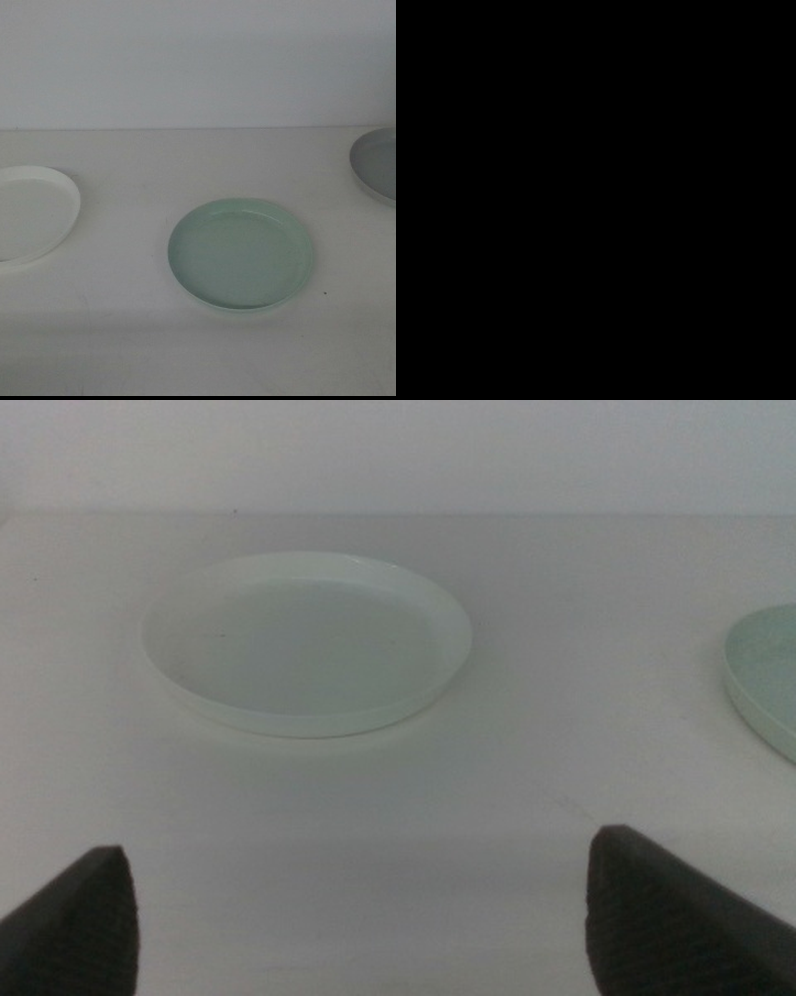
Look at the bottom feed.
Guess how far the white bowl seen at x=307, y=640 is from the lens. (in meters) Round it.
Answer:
0.44 meters or so.
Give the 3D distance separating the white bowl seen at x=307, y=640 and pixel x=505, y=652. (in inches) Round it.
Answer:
Best guess: 5 inches.
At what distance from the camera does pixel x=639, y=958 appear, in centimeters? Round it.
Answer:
About 10 centimeters.
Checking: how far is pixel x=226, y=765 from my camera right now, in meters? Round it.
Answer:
Estimated at 0.35 meters.
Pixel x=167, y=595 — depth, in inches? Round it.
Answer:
It's about 18 inches away.
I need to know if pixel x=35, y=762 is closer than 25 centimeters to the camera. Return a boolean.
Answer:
False
